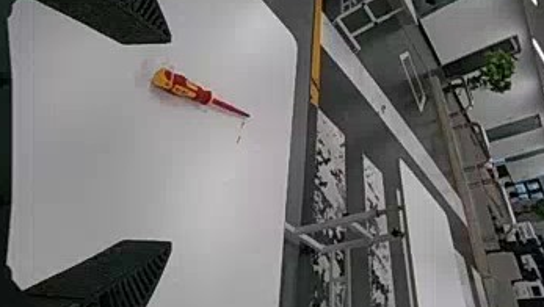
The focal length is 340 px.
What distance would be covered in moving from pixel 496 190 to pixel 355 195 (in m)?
6.306

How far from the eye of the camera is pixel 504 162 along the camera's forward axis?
7974 millimetres

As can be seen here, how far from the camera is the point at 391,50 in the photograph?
533.2 cm

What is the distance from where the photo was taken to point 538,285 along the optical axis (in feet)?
22.474

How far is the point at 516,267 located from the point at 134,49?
6.606m

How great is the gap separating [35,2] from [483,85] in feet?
27.770

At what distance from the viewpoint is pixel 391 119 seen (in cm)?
404.3

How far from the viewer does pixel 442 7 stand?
22.704 ft

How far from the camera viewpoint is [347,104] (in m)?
3.122

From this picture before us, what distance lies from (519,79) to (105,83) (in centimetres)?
881.3

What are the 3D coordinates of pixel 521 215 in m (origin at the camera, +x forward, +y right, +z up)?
(8.349, 6.442, -1.609)

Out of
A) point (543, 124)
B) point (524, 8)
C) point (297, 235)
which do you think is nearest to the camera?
point (297, 235)

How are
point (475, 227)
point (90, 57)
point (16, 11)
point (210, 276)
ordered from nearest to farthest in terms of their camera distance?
point (16, 11) < point (90, 57) < point (210, 276) < point (475, 227)

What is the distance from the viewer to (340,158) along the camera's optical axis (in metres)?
2.642

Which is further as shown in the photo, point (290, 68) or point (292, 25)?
point (292, 25)

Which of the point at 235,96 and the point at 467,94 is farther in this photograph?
the point at 467,94

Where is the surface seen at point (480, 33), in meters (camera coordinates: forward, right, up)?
(7.093, 4.632, 2.665)

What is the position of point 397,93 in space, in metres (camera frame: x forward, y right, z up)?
(4.741, 1.807, 0.869)

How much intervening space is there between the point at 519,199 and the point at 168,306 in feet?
33.246

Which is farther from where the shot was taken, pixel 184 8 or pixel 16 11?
pixel 184 8

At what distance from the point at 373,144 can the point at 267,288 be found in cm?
297.6

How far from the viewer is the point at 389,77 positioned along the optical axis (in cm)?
470.3

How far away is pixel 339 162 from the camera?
8.516 feet
